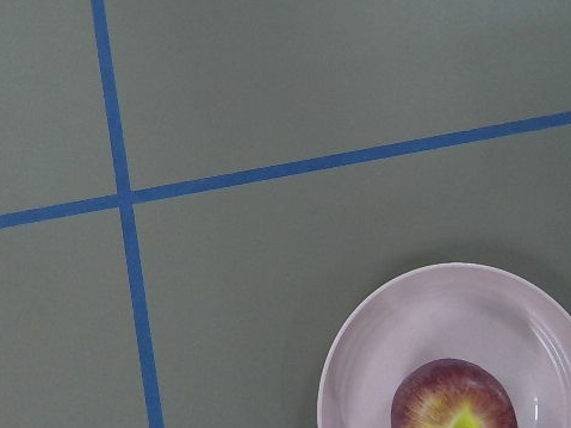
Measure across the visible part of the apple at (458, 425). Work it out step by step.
Actual size ≈ 7.5 cm
Opposite edges: (391, 425), (516, 425)
Size in the image = 516 - 391 = 125 px
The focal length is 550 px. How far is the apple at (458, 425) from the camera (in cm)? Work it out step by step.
Distance = focal length * actual size / size in the image = 550 * 7.5 / 125 = 33.0 cm
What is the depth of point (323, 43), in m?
0.448
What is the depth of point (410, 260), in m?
0.420
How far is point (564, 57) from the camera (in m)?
0.456
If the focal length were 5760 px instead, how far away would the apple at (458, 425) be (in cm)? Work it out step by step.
Distance = focal length * actual size / size in the image = 5760 * 7.5 / 125 = 345.6 cm
